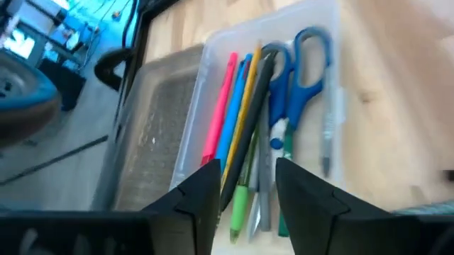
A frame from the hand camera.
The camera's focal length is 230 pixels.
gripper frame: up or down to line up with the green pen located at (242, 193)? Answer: down
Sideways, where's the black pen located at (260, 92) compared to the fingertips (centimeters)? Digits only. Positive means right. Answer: 1.8
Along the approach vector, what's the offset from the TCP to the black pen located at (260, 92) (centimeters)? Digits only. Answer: 10.7
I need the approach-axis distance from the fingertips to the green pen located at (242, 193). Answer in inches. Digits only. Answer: 2.3
